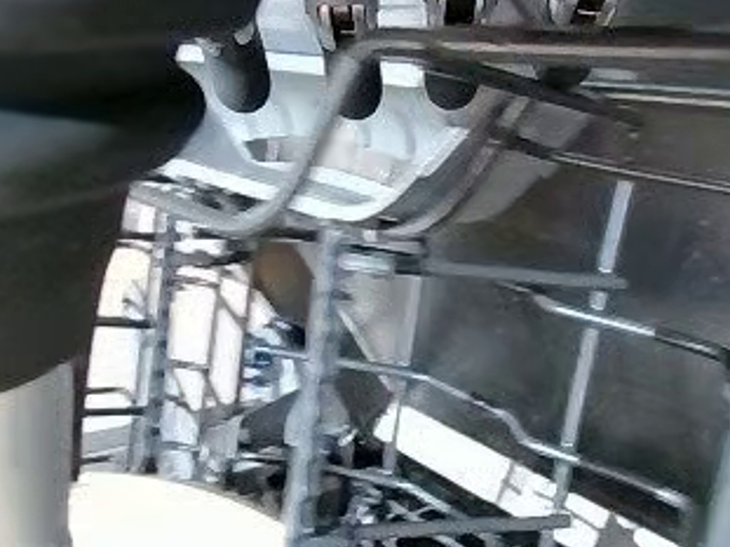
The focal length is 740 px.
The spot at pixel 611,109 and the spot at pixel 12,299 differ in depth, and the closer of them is the spot at pixel 12,299.
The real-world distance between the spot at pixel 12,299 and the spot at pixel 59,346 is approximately 0.01 m.
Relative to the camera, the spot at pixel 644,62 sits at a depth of 0.10 m.
